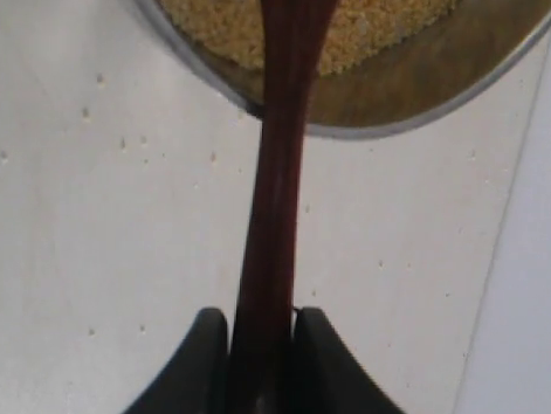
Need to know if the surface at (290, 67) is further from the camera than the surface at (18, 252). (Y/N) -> N
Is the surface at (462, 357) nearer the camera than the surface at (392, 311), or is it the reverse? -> The surface at (392, 311), by the look of it.
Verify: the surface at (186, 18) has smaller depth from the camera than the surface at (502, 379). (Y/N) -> Y
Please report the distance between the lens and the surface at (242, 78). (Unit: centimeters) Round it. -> It's 12cm away.
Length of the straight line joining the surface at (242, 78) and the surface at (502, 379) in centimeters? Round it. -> Straight line: 30cm.
